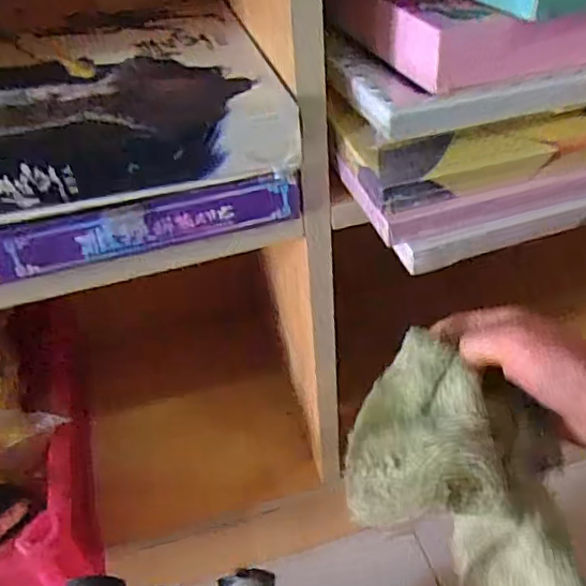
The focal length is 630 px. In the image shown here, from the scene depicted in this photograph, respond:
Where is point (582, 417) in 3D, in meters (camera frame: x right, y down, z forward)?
(0.149, 0.064, 0.318)

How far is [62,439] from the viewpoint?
434 millimetres

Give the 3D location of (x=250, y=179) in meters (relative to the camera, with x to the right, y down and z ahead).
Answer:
(-0.021, -0.056, 0.316)

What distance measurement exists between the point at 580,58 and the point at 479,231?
98 millimetres

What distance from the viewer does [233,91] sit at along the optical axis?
0.318 m

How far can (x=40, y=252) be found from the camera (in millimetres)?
310

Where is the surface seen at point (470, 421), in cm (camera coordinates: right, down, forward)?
(8.9, 6.4, 30.9)

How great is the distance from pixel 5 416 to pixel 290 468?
0.232 m

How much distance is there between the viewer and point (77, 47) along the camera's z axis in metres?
0.361

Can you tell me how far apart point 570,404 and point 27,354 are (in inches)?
17.34

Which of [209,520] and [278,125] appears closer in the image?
[278,125]

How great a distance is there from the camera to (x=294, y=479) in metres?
0.529

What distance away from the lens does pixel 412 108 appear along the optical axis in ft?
0.928

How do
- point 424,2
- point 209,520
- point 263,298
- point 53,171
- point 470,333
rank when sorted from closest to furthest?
point 53,171 → point 424,2 → point 470,333 → point 209,520 → point 263,298

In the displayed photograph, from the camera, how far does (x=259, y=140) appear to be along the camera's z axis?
299 millimetres

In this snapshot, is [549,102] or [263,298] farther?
[263,298]

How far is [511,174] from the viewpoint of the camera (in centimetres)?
29.5

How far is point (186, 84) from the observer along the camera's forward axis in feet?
1.082

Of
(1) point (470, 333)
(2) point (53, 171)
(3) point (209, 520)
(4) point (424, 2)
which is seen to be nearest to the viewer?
(2) point (53, 171)

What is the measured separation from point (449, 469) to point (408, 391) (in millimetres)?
59

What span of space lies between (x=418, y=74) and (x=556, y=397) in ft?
0.577

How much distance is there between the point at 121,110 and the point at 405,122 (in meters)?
0.135

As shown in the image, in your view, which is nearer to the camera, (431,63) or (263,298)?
(431,63)
